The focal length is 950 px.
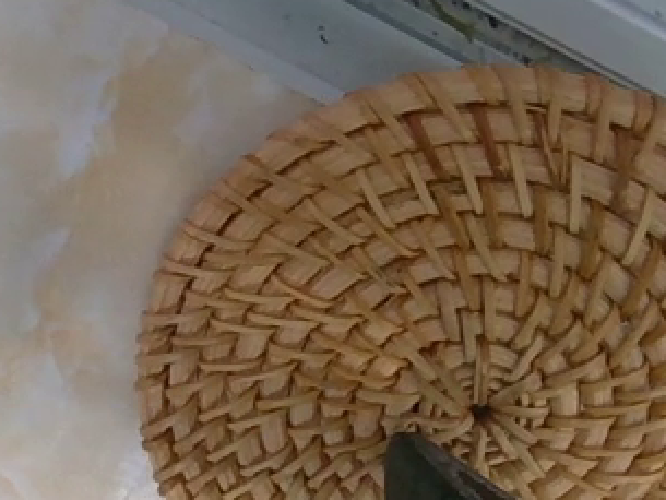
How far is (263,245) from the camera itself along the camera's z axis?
14.1cm

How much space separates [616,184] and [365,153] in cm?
3.4

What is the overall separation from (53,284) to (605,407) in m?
0.087

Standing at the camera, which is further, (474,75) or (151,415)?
(151,415)

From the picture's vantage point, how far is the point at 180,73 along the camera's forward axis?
0.458 feet

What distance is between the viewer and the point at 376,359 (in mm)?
145

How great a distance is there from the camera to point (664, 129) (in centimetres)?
13.2

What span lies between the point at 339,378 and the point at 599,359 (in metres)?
0.038

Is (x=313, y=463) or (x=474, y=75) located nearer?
(x=474, y=75)

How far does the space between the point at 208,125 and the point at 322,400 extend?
0.046 m

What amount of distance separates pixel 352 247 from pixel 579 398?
40mm

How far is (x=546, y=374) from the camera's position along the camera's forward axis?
5.62 inches

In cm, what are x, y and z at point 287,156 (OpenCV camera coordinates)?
(-0.7, -1.3, 13.7)

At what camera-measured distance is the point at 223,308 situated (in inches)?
5.70

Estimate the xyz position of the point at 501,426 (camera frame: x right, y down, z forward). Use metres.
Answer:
(0.025, 0.027, 0.146)

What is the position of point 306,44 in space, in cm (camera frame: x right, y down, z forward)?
(-0.4, -2.9, 13.8)

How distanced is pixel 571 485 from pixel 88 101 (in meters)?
0.094

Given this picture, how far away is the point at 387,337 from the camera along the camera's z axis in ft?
0.471

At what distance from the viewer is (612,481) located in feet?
0.483

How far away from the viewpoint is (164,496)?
159mm
